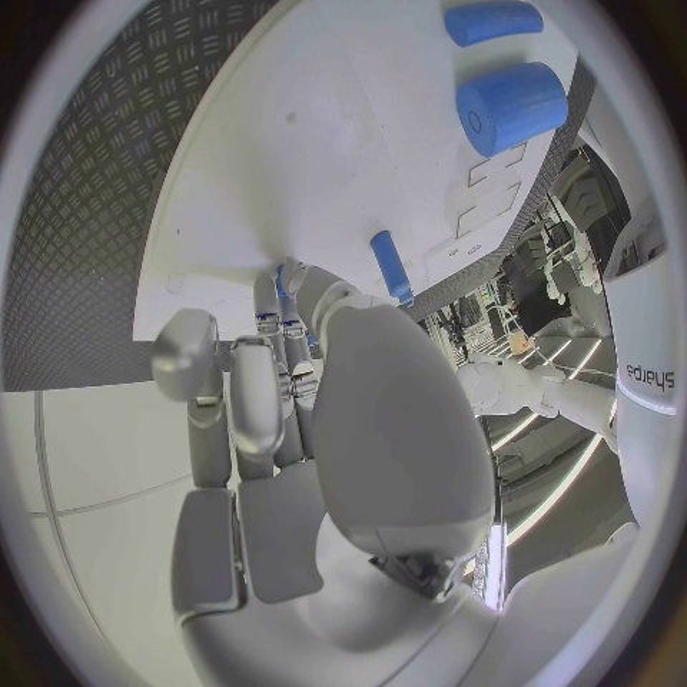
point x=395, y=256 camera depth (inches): 5.0
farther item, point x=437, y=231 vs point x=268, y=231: point x=437, y=231
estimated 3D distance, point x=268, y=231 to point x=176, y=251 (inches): 2.2
